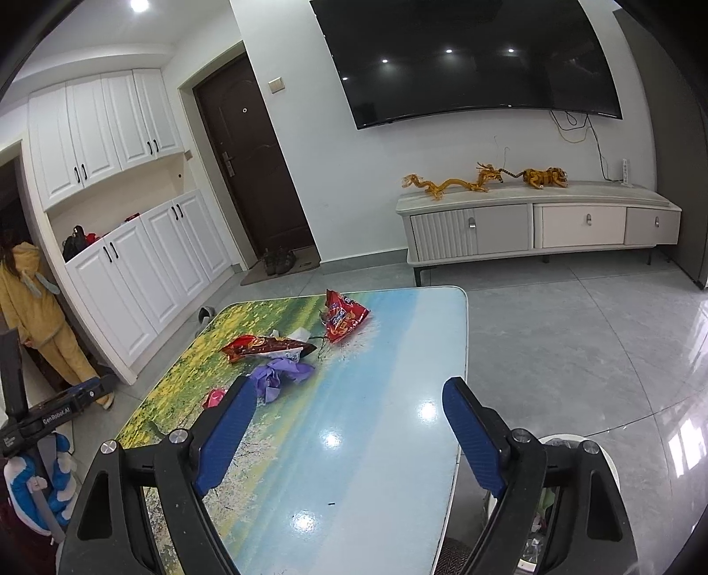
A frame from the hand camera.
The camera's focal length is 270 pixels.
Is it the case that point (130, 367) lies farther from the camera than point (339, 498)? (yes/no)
Yes.
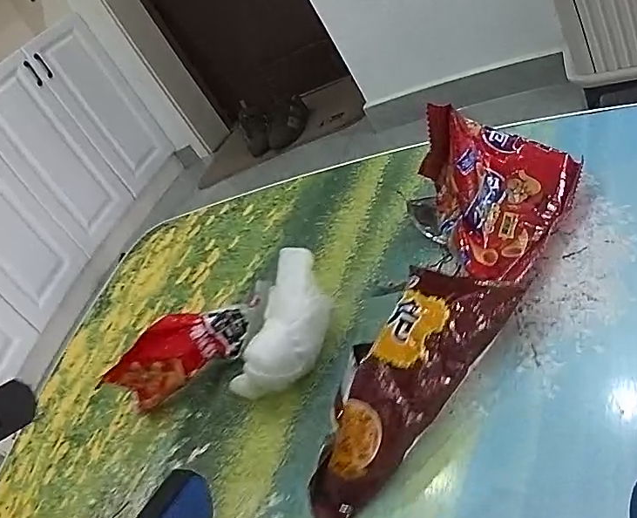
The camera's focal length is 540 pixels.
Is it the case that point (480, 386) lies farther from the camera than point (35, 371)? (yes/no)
No.
